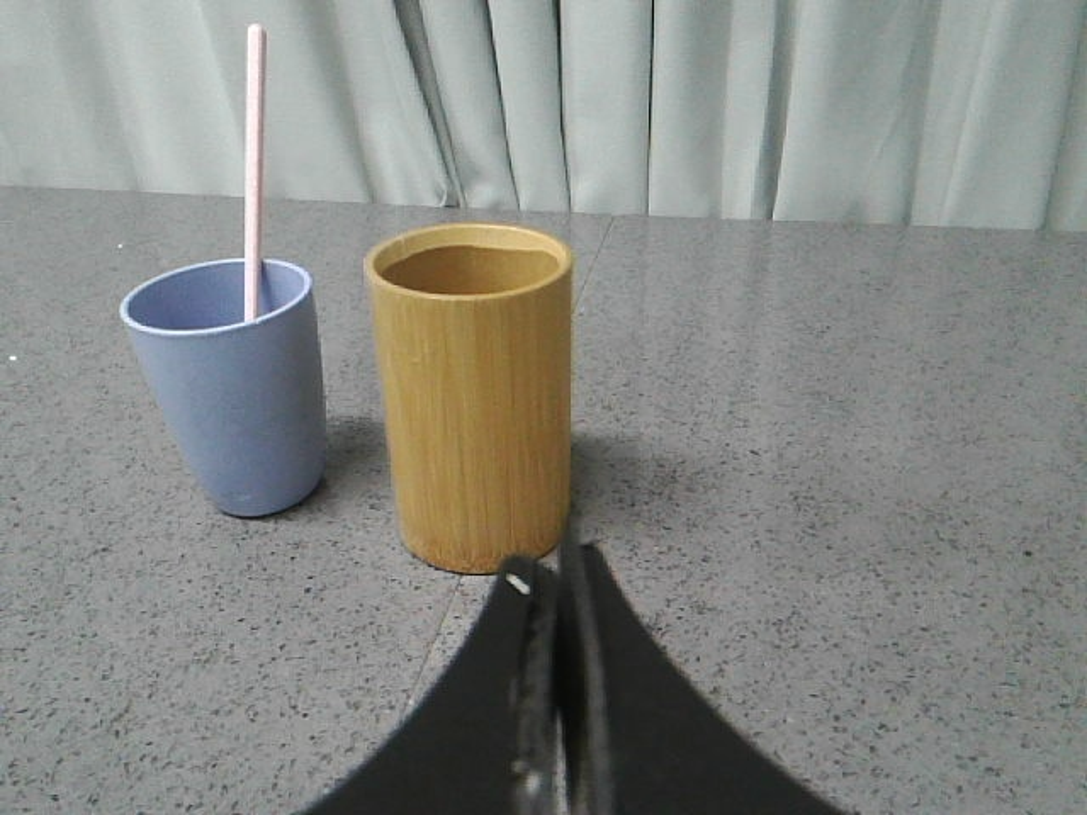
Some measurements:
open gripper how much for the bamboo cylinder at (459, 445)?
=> Maybe 7.5 centimeters.
